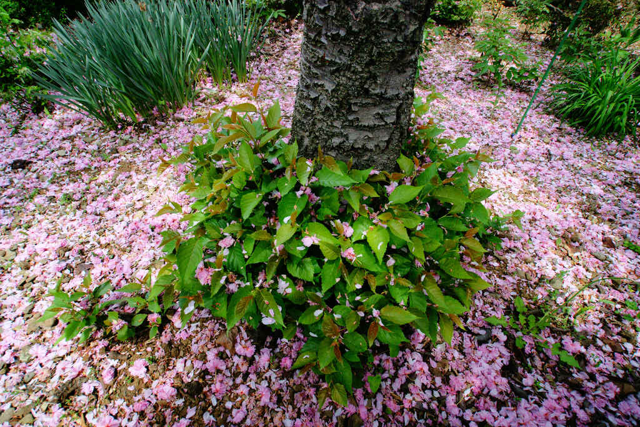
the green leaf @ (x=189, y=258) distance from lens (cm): 69.0
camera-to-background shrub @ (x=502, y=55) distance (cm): 202.0
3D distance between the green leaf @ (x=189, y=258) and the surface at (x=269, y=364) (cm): 42.4
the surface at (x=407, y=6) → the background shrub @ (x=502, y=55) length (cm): 174.3
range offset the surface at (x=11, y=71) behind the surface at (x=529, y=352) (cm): 76.0
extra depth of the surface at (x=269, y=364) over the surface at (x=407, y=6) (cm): 25.6
